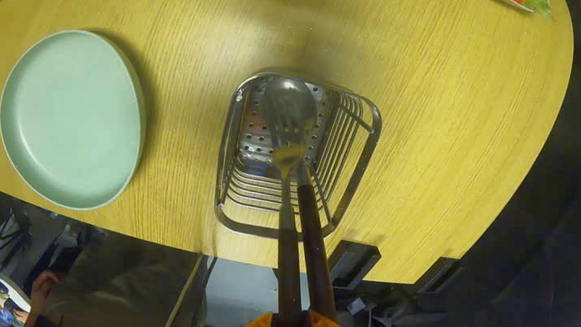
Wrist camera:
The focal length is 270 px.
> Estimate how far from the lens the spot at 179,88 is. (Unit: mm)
213mm
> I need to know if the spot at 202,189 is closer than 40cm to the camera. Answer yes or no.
Yes
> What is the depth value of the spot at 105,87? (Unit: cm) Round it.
20cm
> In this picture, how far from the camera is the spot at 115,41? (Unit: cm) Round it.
18cm
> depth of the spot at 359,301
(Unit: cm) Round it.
61cm
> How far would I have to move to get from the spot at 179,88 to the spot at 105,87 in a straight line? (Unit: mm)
77mm
